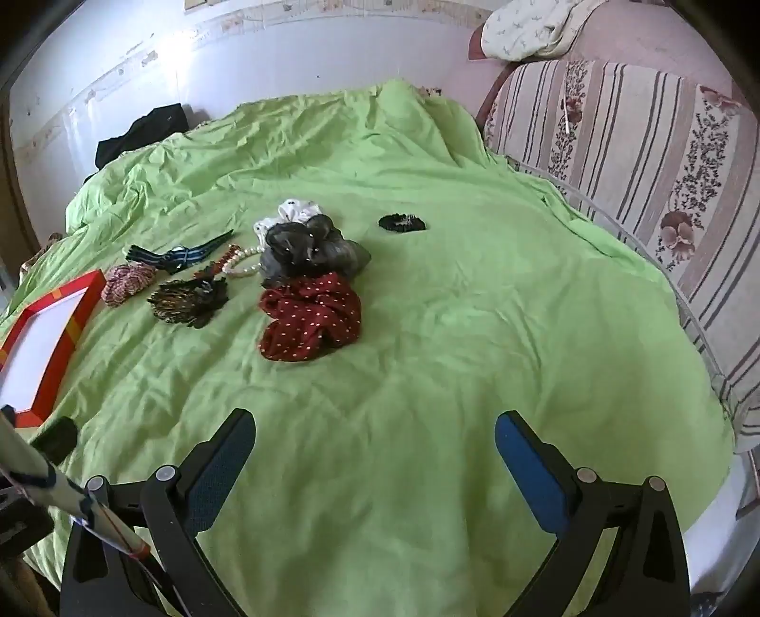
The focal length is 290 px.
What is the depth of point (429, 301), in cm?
24.5
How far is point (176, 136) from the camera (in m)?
0.458
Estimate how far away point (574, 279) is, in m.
0.253
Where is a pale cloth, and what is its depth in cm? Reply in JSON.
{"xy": [294, 210], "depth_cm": 34.0}
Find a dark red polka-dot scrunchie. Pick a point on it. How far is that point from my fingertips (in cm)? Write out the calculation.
Where the fingertips would meet: at (377, 407), depth: about 12.9 cm
Dark red polka-dot scrunchie: at (315, 313), depth: about 19.9 cm
Forward = object depth - fingertip depth = 19.9 - 12.9 = 7.0 cm
Right of the fingertips: about -4.3 cm
Down from the fingertips: about -4.6 cm
Distance = sqrt(forward^2 + right^2 + down^2) = sqrt(7.0^2 + (-4.3)^2 + (-4.6)^2) = 9.4 cm
